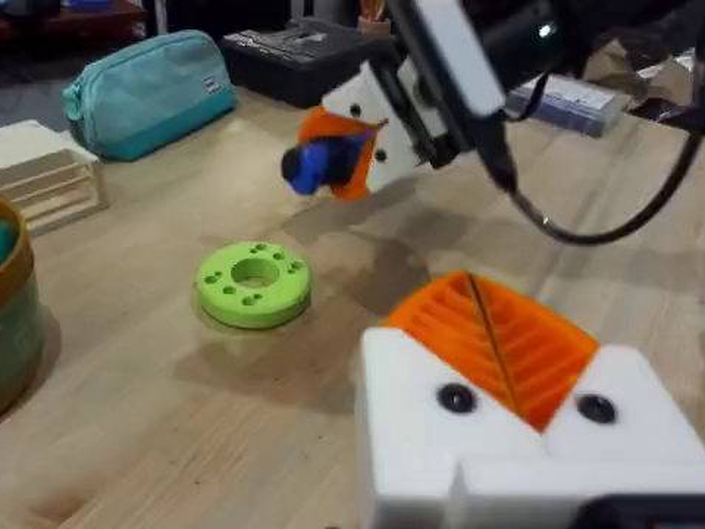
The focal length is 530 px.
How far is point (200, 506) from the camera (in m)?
0.288
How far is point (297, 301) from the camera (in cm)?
40.1
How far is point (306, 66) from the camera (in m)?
0.713
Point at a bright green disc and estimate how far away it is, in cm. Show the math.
Position in the image: (251, 276)
Endpoints: (196, 285), (310, 285)
Apparent span = 310 - 196 = 114 px
Physical span: about 8.6 cm
Depth = focal length * physical span / apparent span = 530 * 8.6 / 114 = 40.0 cm
